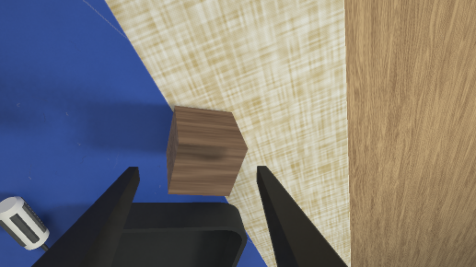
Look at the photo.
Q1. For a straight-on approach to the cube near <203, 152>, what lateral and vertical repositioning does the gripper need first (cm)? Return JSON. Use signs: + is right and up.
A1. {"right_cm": 0.4, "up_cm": 1.0}

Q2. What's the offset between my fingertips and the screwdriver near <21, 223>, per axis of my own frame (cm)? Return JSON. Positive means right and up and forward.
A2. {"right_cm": -14.5, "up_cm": -6.6, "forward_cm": 2.4}

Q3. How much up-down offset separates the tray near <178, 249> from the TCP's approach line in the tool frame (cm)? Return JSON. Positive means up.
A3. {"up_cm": -15.7}

